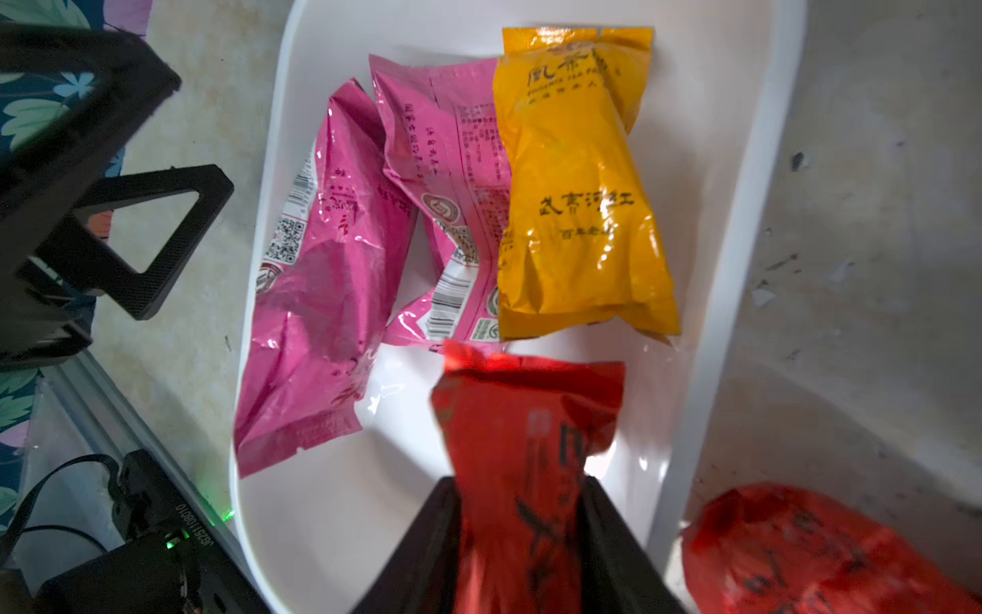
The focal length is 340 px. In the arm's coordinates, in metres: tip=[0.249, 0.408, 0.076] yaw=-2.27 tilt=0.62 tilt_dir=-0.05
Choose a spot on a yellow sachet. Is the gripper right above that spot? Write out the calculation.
Yellow sachet: pixel (581, 257)
Going straight down, the gripper lands at: (498, 499)
Error right in the image ≈ 0.020 m
Error up in the image ≈ 0.063 m
Image right, in the arm's axes = (cos(yaw), sin(yaw)) = (cos(-2.27), sin(-2.27)) = (-0.644, -0.765)
Image up, in the arm's axes = (-sin(yaw), cos(yaw)) = (0.765, -0.644)
Move = error right × image right + error up × image up = 0.020 × (-0.644, -0.765) + 0.063 × (0.765, -0.644) = (0.035, -0.056) m
Target = tip + move = (0.249, 0.408) + (0.035, -0.056) = (0.284, 0.352) m
Distance to move = √(0.035² + (-0.056)²) = 0.066 m
Lined up (within 0.02 m)? 0.066 ≥ 0.02, so no
